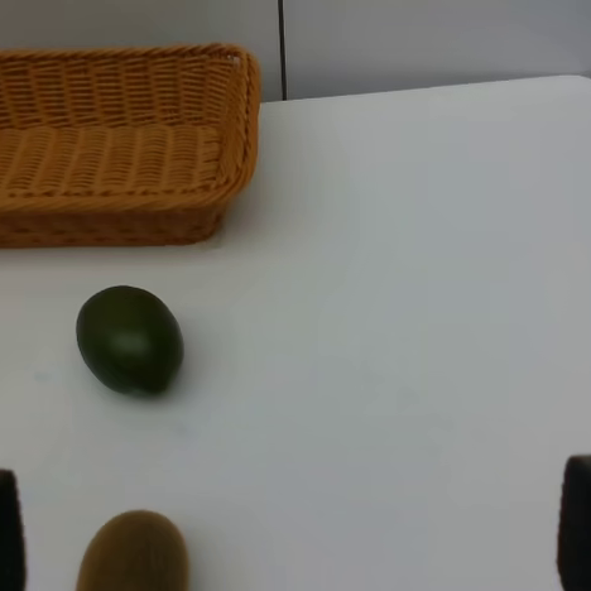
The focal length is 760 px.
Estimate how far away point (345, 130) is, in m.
0.652
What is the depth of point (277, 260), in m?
0.544
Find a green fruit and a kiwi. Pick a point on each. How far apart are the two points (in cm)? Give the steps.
Green fruit: pixel (126, 339), depth ≈ 43.0 cm
Kiwi: pixel (133, 562), depth ≈ 34.8 cm
Offset across the image ≈ 10.0 cm
Depth offset = 43.0 − 34.8 = 8.2 cm
Distance = √(offset across the image² + depth offset²) = √(10.0² + 8.2²) = 12.9 cm
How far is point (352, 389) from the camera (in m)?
0.462
